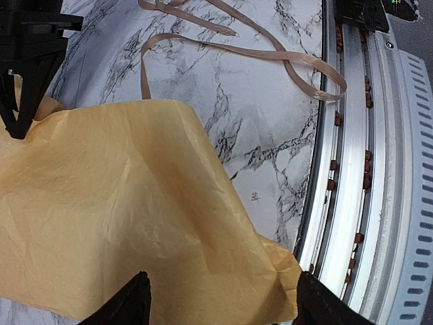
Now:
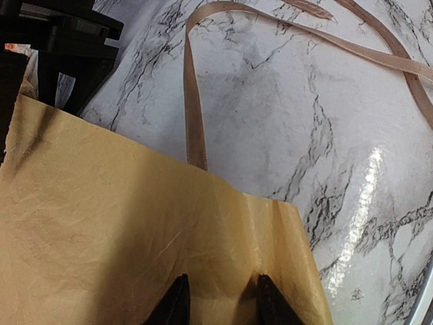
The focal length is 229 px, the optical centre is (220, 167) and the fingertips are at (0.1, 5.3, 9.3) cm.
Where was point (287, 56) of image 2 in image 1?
[203, 63]
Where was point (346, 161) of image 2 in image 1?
[237, 117]
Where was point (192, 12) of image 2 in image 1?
[146, 40]
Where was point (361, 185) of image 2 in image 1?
[248, 129]
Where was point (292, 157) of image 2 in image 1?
[203, 119]
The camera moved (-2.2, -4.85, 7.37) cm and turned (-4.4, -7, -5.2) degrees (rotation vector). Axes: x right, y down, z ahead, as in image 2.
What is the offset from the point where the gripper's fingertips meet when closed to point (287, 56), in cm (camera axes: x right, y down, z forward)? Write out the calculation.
Match in image 1: (203, 63)
Lens distortion: too large to triangulate
Depth ~ 12.0 cm
Right of the camera ~ 4.0 cm
Down from the camera ~ -6.5 cm
Offset = (right, down, depth) - fingertips = (4.0, -6.5, 12.0) - (0.1, 5.3, 9.3) = (3.9, -11.8, 2.7) cm
Between the fingers? no
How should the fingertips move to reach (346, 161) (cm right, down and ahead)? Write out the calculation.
Match in image 1: (237, 117)
Lens distortion: too large to triangulate
Depth ~ 9.9 cm
Right of the camera ~ 6.1 cm
Down from the camera ~ -0.3 cm
Offset = (right, down, depth) - fingertips = (6.1, -0.3, 9.9) - (0.1, 5.3, 9.3) = (6.0, -5.6, 0.6) cm
Between the fingers? no
